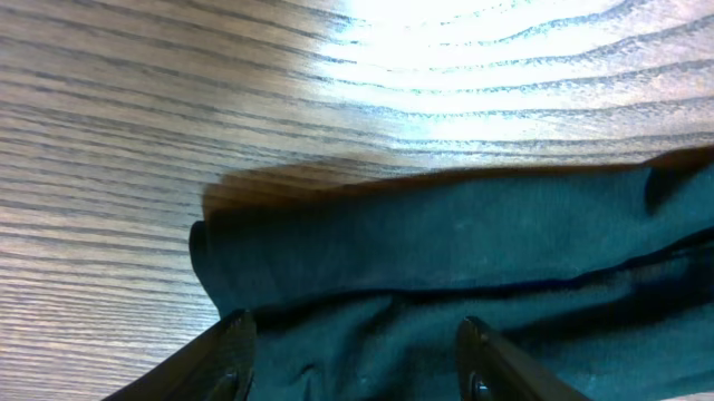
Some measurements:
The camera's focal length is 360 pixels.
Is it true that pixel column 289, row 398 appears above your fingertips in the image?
No.
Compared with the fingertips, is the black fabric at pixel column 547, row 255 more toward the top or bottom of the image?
The black fabric at pixel column 547, row 255 is closer to the top edge than the fingertips.
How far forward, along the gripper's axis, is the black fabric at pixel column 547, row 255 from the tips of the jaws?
Around 4.6 cm forward.
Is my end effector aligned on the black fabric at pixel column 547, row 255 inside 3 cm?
no
